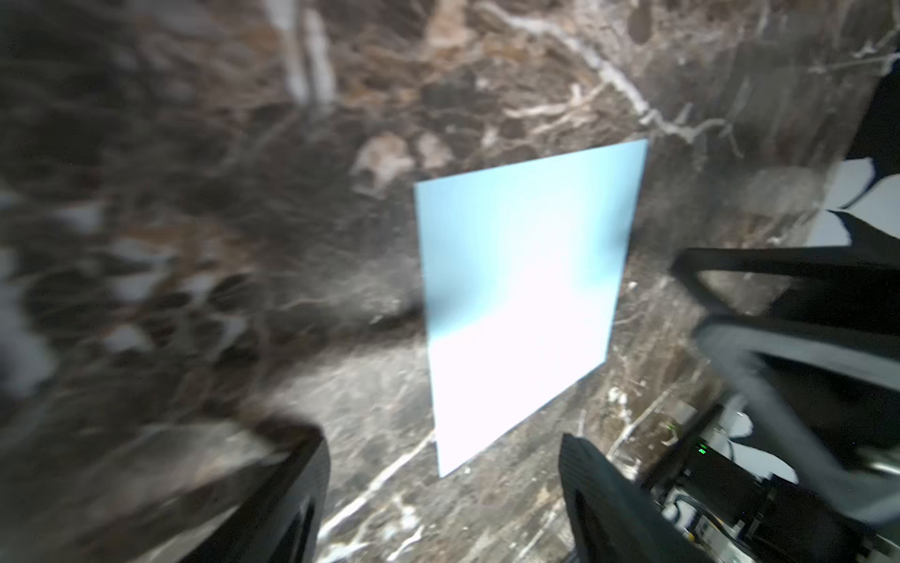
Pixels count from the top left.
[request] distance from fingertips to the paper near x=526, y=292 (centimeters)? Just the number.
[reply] 6.3
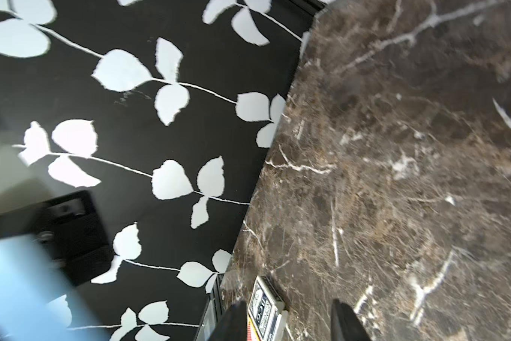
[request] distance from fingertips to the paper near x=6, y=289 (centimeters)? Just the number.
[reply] 17.9
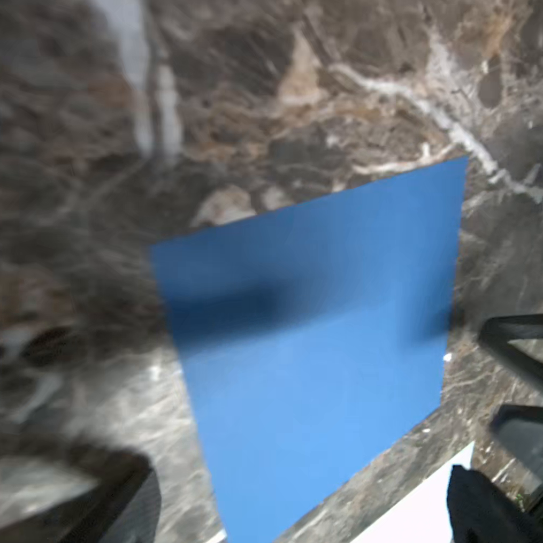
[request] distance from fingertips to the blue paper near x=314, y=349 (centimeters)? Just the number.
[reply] 3.8
